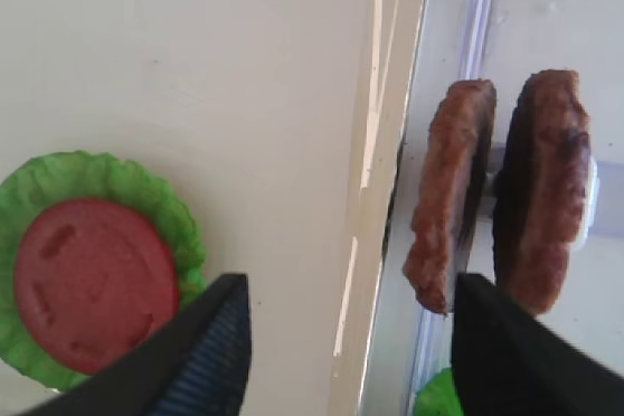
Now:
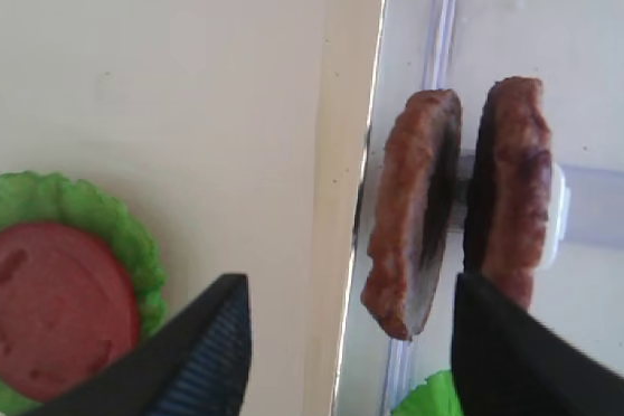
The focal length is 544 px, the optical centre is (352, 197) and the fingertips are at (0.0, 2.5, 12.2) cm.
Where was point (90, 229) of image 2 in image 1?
[136, 207]
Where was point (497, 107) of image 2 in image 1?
[535, 96]
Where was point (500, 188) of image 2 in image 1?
[540, 167]
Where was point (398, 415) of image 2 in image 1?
[423, 397]
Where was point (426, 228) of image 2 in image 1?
[466, 206]
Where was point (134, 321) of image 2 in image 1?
[175, 296]
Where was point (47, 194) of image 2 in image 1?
[96, 172]
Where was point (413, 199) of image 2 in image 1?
[457, 176]
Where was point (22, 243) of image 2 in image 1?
[71, 218]
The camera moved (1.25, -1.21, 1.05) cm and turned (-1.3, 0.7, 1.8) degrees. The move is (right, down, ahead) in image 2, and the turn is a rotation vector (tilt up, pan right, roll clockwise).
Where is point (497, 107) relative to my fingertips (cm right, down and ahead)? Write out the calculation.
Match in image 1: (535, 96)
Lens distortion: small
With the camera's turn undone = (535, 96) rotated by (1.3, -0.7, -1.8) degrees = (525, 78)
Parallax in y = 78 − 107 = -29 px
Pixels from centre = 78 − 197 = -119 px
Depth = (focal length × move down − pixels from centre × move ahead) ÷ parallax = (544 × (-1.21) − (-119) × 1.05) ÷ (-29) = (-658.24 − (-124.95)) ÷ (-29) = -533.29 ÷ (-29) = 18.4 cm
Right of the camera = (x − centre x) × depth ÷ focal length = (497 − 352) × 18.4 ÷ 544 = 4.9 cm
Down from the camera = (y − centre y) × depth ÷ focal length = (107 − 197) × 18.4 ÷ 544 = -3.0 cm
From the fingertips = (right, down, depth) − fingertips = (4.9, -3.0, 18.4) − (0.0, 2.5, 12.2) = (4.9, -5.5, 6.2) cm
Would closing now pinch that exact spot? no
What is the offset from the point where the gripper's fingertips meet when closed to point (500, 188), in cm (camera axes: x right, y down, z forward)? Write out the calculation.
Match in image 1: (540, 167)
Lens distortion: small
With the camera's turn undone = (540, 167) rotated by (1.3, -0.7, -1.8) degrees = (532, 149)
Parallax in y = 149 − 188 = -39 px
Pixels from centre = 149 − 197 = -48 px
Depth = (focal length × move down − pixels from centre × move ahead) ÷ parallax = (544 × (-1.21) − (-48) × 1.05) ÷ (-39) = (-658.24 − (-50.4)) ÷ (-39) = -607.84 ÷ (-39) = 15.6 cm
Right of the camera = (x − centre x) × depth ÷ focal length = (500 − 352) × 15.6 ÷ 544 = 4.2 cm
Down from the camera = (y − centre y) × depth ÷ focal length = (188 − 197) × 15.6 ÷ 544 = -0.3 cm
From the fingertips = (right, down, depth) − fingertips = (4.2, -0.3, 15.6) − (0.0, 2.5, 12.2) = (4.2, -2.8, 3.4) cm
Would closing now pinch that exact spot? no
